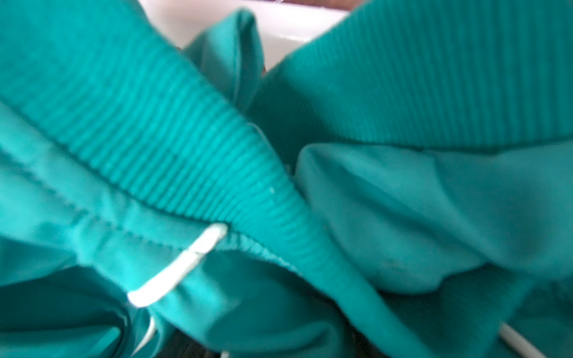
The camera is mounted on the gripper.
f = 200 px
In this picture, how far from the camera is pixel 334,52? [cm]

approximately 5.4 cm

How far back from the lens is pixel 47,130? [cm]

approximately 4.5 cm

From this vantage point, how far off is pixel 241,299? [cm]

approximately 6.2 cm

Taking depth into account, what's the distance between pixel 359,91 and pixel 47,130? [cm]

approximately 7.7 cm

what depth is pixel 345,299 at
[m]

approximately 0.061 m

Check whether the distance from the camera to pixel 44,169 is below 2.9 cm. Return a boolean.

false

